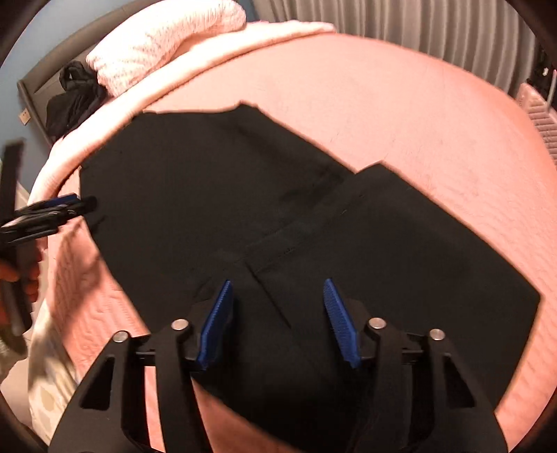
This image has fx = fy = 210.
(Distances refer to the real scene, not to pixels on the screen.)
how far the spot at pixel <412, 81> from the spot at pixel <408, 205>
47.7 cm
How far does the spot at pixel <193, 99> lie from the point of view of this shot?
About 41.0 cm.
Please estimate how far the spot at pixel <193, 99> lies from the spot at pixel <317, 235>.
About 45.2 cm, straight-line.
